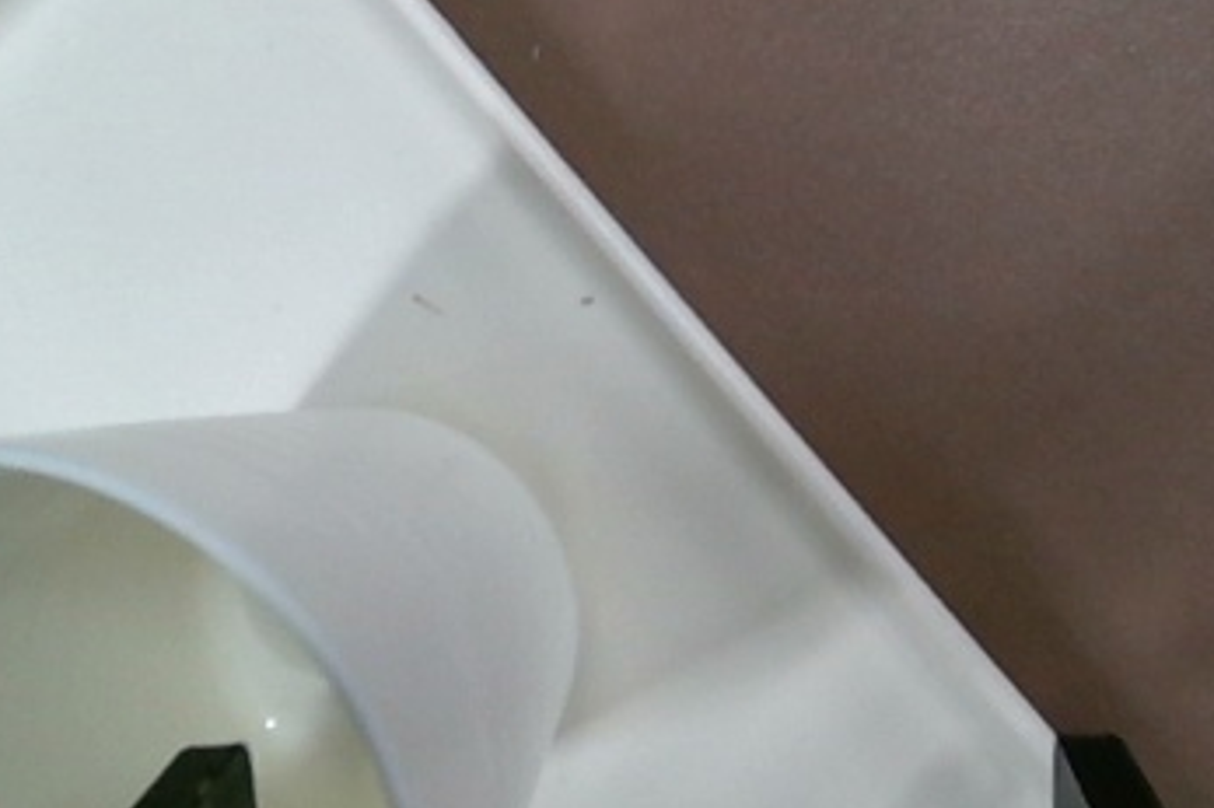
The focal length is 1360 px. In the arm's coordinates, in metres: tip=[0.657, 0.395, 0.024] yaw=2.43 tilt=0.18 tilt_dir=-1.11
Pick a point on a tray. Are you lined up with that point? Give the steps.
Tray: pixel (138, 124)
Going straight down, the gripper lands at: (691, 693)
Error right in the picture ≈ -0.079 m
Error up in the picture ≈ 0.080 m
Picture right, in the arm's axes = (cos(yaw), sin(yaw)) = (cos(2.43), sin(2.43)) = (-0.757, 0.653)
Picture up, in the arm's axes = (-sin(yaw), cos(yaw)) = (-0.653, -0.757)
Move = error right × picture right + error up × picture up = -0.079 × (-0.757, 0.653) + 0.080 × (-0.653, -0.757) = (0.008, -0.112) m
Goal = tip + move = (0.657, 0.395) + (0.008, -0.112) = (0.665, 0.283) m
Distance to move = √(0.008² + (-0.112)²) = 0.112 m
Lined up (within 0.02 m)? 0.112 ≥ 0.02, so no
